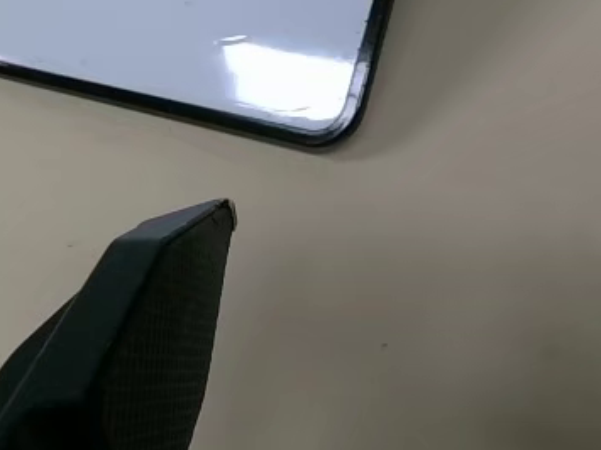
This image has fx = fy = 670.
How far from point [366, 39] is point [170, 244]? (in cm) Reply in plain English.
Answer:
Looks like 12 centimetres.
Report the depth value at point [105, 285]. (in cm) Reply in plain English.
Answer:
Close to 7 centimetres.
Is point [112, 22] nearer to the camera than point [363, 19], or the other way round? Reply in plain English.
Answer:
Point [363, 19] is closer to the camera.
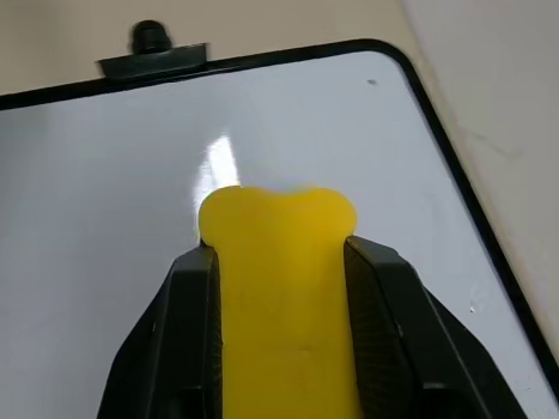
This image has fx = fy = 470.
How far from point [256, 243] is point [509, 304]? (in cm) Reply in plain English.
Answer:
Looks like 7 centimetres.
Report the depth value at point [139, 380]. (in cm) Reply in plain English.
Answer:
Close to 6 centimetres.
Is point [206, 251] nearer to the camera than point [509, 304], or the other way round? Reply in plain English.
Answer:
Point [206, 251] is closer to the camera.
